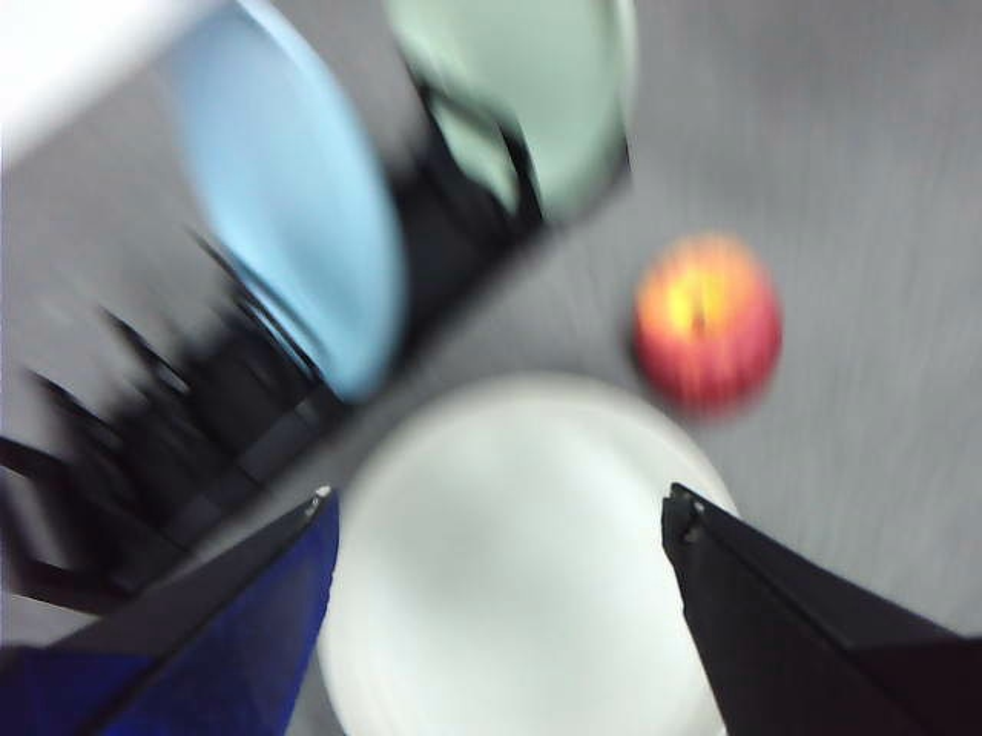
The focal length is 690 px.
Can you see if the apple is left of the fingertips?

No.

How far ahead of the fingertips is the apple, measured along the gripper's pointing direction (meters)? Use a full sentence.

The axial distance from the jaws to the apple is 0.224 m.

teleop check: sideways distance from claw to the plate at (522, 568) (meters)? Use a full sentence.

Measured left/right from the fingertips, the plate sits 0.008 m right.

Would the hand remain short of the plate following a 0.4 m forward move along its axis?

No.

